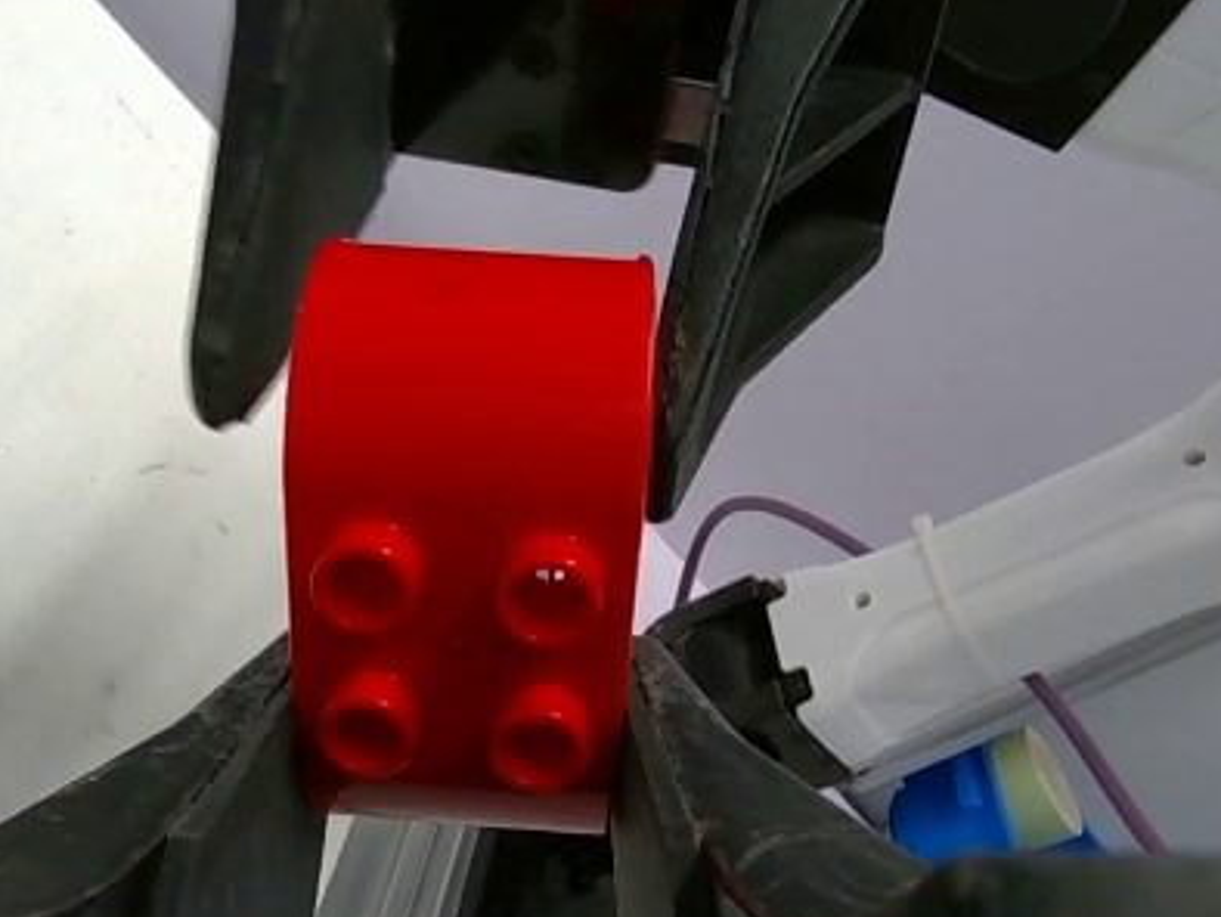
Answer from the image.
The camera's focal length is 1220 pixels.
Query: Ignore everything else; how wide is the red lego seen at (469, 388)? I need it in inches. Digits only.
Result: 1.2
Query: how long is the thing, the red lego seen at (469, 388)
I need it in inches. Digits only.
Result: 2.2
